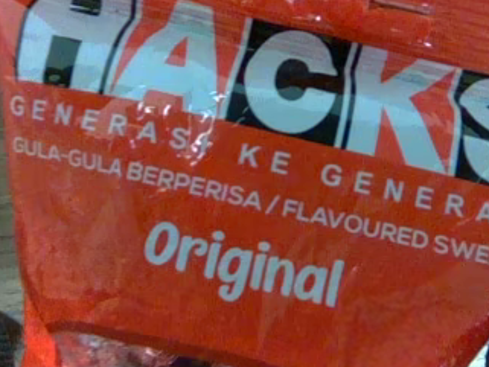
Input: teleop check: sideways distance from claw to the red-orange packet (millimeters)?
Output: 12 millimeters to the right.
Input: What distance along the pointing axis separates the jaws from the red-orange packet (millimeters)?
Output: 11 millimeters.
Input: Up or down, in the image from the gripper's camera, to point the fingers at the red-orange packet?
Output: Up.
